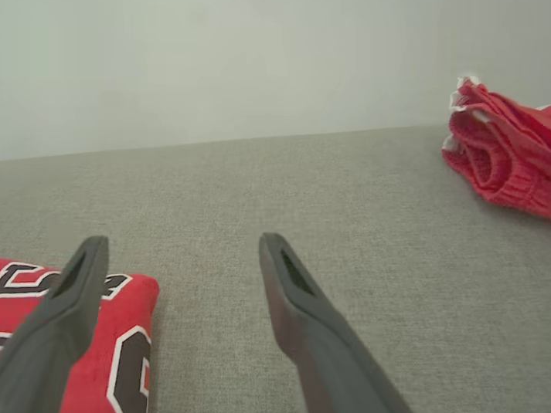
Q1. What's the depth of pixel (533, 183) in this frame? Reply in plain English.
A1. Pixel (533, 183) sits about 27.6cm away.

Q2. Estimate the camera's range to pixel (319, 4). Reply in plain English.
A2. The camera is 56.4cm from pixel (319, 4).

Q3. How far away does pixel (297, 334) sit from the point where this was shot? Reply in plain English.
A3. Somewhere near 8.5cm.

